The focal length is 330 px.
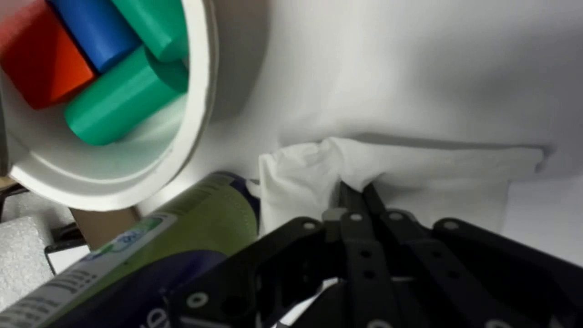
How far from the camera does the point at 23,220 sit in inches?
8.99

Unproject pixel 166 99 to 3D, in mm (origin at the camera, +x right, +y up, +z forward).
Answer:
(-64, 33, 167)

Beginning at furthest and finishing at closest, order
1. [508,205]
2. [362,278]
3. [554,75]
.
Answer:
[508,205] > [554,75] > [362,278]

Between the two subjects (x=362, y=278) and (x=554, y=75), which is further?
(x=554, y=75)

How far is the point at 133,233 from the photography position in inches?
5.45

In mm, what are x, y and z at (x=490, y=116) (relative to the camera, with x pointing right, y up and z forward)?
(89, 22, 152)

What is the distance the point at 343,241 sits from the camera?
0.106 meters

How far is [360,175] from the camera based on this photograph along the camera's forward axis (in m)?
0.162

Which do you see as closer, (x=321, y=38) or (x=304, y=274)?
(x=304, y=274)

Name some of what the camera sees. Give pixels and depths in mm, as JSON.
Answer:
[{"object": "napkin", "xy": [300, 181], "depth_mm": 174}, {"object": "purple spray bottle", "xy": [137, 255], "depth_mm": 126}]

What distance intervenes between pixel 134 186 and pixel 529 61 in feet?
0.585

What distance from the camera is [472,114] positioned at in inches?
6.03

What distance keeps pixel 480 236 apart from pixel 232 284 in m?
0.084

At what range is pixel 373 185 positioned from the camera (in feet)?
0.545

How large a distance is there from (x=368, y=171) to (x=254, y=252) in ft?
0.255

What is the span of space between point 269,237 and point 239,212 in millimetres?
70

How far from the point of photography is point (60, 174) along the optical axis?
0.562ft

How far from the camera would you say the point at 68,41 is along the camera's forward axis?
0.160 m
